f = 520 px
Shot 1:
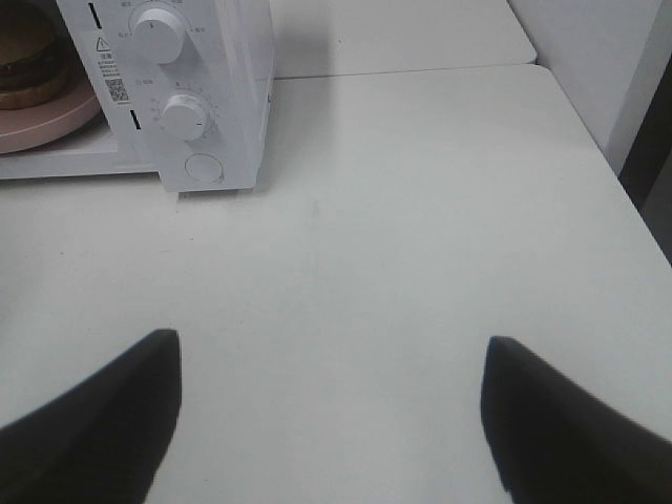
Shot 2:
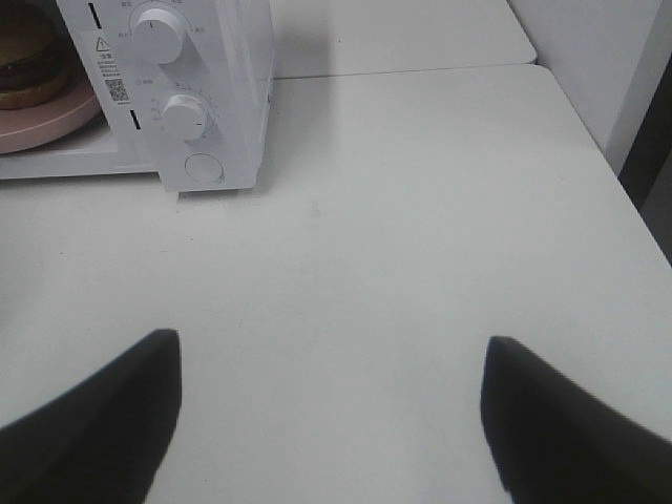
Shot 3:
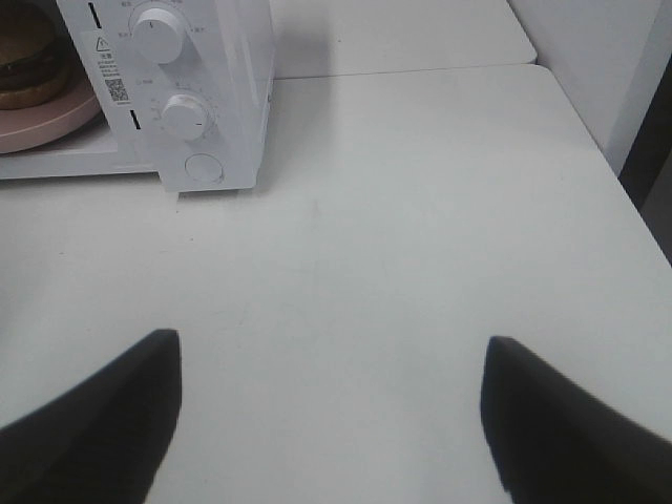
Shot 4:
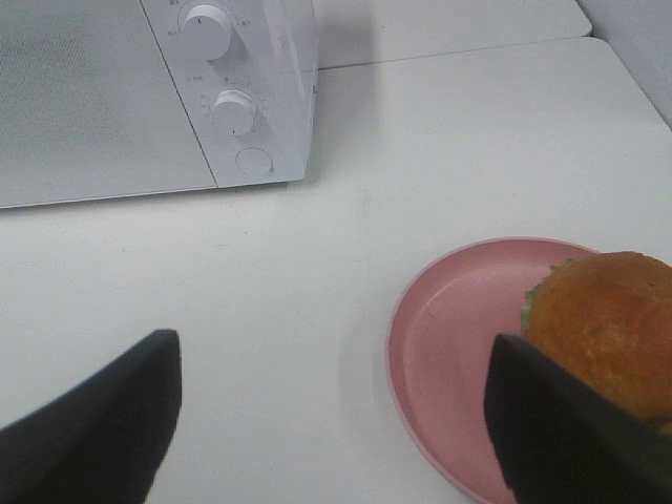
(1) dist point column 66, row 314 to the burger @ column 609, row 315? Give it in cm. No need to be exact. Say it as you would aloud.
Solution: forty-three centimetres
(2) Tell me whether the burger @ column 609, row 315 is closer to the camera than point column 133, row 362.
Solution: no
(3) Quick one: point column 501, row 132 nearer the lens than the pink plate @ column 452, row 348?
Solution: no
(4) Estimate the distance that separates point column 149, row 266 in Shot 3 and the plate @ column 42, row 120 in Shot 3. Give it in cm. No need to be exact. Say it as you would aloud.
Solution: nineteen centimetres
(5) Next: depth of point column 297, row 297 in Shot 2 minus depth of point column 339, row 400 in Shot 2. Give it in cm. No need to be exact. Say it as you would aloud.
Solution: seven centimetres
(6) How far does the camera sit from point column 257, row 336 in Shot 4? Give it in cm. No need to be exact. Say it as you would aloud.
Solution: forty-two centimetres
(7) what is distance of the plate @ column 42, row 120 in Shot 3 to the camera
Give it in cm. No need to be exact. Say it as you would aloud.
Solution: fifty-three centimetres
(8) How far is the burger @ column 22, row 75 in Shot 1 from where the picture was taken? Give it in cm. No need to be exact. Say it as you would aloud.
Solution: fifty-four centimetres
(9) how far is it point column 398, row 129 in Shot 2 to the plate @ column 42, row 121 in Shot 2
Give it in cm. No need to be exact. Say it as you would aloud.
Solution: thirty-seven centimetres
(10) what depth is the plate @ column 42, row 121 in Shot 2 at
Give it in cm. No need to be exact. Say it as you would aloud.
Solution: fifty-two centimetres
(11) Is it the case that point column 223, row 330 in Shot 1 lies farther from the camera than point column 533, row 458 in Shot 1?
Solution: yes
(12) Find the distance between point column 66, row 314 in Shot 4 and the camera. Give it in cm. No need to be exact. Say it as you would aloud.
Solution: forty-seven centimetres
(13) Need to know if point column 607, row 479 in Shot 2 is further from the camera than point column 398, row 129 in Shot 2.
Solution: no
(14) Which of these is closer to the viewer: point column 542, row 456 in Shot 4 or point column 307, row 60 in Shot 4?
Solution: point column 542, row 456 in Shot 4
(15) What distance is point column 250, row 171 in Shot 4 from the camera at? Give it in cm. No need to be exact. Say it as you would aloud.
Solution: fifty-one centimetres
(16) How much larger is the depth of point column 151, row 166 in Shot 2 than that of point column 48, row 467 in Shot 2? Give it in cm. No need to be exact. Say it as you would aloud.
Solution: forty-five centimetres
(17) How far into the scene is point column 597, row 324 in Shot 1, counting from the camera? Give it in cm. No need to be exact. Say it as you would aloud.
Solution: forty-one centimetres
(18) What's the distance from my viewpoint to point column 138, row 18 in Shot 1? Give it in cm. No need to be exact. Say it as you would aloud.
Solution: forty centimetres
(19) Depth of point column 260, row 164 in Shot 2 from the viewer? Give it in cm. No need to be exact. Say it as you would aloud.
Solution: fifty-three centimetres
